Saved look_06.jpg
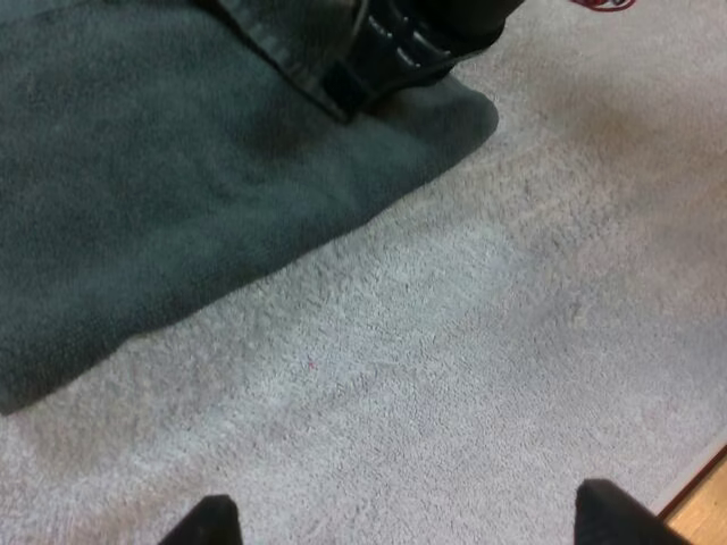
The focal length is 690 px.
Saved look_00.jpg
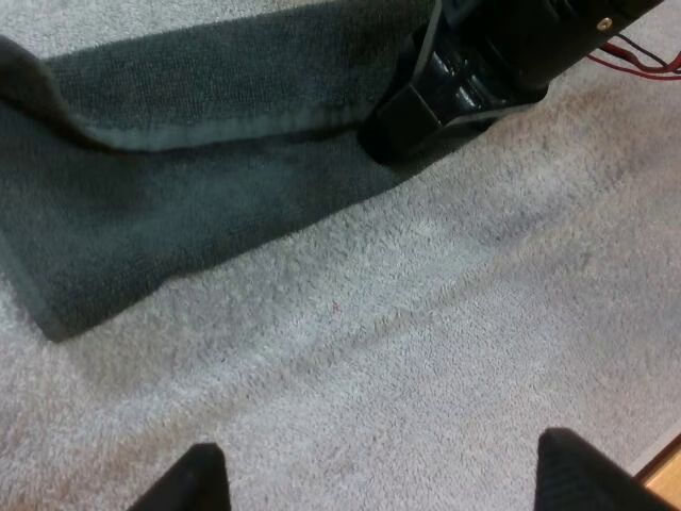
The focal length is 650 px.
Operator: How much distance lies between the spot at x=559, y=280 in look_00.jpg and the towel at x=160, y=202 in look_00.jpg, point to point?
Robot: About 21.8 cm.
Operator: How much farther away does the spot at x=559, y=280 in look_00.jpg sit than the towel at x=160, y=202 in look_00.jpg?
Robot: About 7.5 cm.
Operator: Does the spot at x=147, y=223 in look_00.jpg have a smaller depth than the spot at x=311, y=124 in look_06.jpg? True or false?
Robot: True.
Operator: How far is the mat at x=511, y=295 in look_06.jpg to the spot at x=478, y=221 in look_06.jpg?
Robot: About 4.3 cm.
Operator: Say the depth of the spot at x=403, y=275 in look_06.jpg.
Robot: About 34.2 cm.
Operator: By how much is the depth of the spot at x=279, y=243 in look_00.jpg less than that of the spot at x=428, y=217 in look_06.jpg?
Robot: 4.7 cm.
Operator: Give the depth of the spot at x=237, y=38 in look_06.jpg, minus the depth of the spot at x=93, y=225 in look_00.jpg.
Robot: 8.0 cm.
